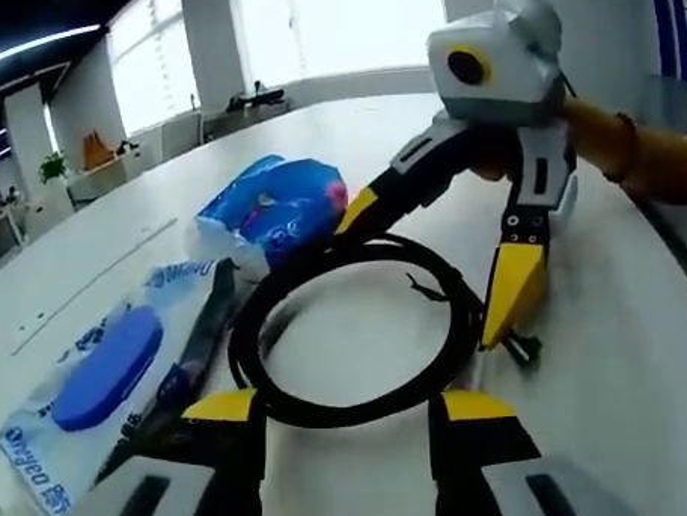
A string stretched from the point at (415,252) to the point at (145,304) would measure 20.2 cm.
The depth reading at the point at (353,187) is 37.2 cm.
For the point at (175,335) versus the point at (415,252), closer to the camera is the point at (175,335).
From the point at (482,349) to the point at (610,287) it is 12.2 cm.
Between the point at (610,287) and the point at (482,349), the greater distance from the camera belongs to the point at (610,287).
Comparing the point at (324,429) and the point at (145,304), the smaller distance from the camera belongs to the point at (324,429).
